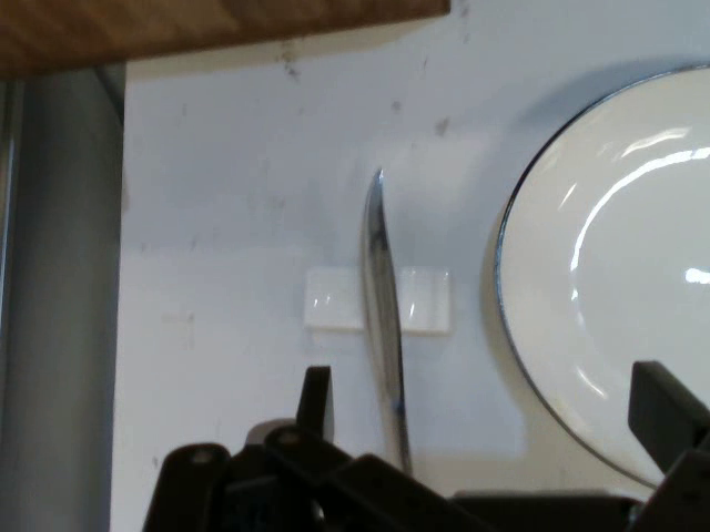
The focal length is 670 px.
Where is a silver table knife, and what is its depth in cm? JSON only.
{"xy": [378, 270], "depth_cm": 33.5}
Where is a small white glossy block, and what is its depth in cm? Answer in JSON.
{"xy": [334, 293], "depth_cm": 33.3}
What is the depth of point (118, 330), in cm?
38.0
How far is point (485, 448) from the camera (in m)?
0.32
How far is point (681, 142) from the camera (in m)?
0.31
